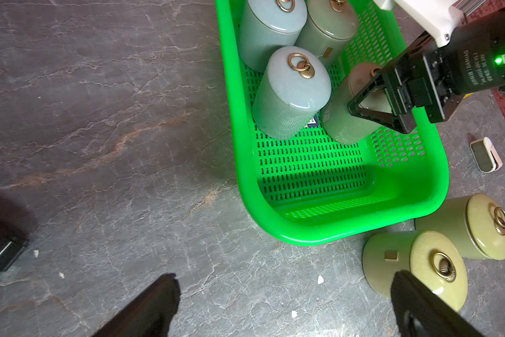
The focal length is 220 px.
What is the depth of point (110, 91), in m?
0.264
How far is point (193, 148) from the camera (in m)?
0.278
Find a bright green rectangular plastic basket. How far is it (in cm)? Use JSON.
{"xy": [321, 190], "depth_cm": 31.8}
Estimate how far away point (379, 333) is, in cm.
28.9
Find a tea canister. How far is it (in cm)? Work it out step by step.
Location: (275, 11)
Opposite edges: (241, 19), (301, 29)
Size in pixels = sqrt((301 - 241)^2 + (29 - 19)^2) = 61 px
Actual size: about 7.6 cm
Depth = focal length * actual size / size in pixels = 220 * 7.6 / 61 = 27.4 cm
